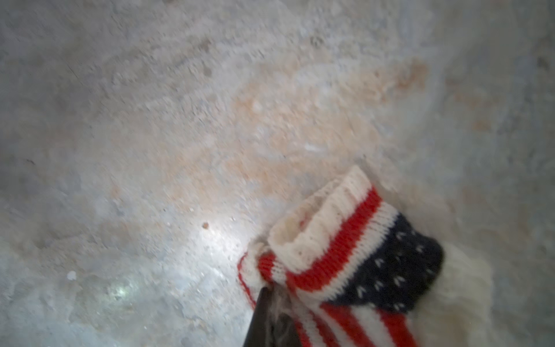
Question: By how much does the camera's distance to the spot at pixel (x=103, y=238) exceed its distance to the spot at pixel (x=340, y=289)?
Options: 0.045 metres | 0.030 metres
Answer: 0.045 metres

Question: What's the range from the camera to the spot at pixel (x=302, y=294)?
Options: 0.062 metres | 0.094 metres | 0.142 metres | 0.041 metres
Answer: 0.094 metres

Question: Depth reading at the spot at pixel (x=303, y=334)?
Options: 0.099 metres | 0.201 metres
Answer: 0.099 metres

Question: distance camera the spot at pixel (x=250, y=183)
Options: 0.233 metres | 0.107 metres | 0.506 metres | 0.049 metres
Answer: 0.107 metres

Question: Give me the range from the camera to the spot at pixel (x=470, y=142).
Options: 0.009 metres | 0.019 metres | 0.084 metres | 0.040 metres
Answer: 0.084 metres

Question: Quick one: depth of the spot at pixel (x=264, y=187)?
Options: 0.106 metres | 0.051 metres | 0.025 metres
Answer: 0.106 metres

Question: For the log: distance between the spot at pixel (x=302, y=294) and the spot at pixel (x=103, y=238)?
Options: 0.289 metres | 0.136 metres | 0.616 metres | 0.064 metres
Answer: 0.136 metres

